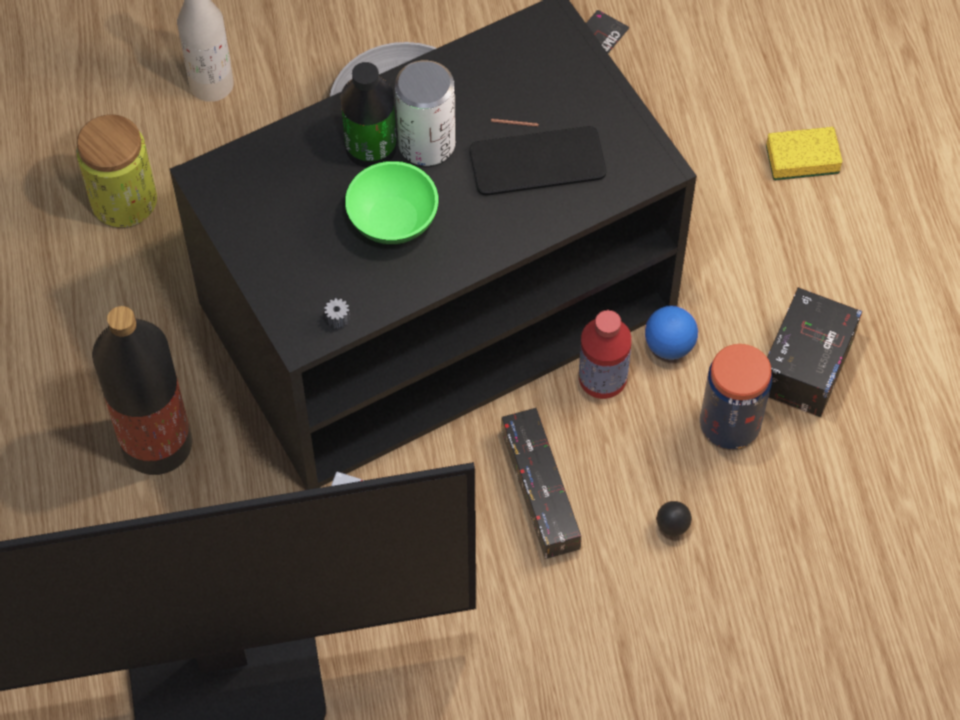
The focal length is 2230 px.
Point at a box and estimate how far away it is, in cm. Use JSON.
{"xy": [541, 483], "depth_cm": 268.6}
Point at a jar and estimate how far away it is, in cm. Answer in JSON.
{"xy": [735, 396], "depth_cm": 263.3}
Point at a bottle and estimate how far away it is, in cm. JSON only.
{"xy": [142, 393], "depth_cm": 255.4}
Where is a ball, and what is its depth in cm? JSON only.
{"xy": [674, 518], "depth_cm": 266.2}
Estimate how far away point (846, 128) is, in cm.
298.2
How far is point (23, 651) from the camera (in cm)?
242.8
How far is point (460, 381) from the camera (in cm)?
278.4
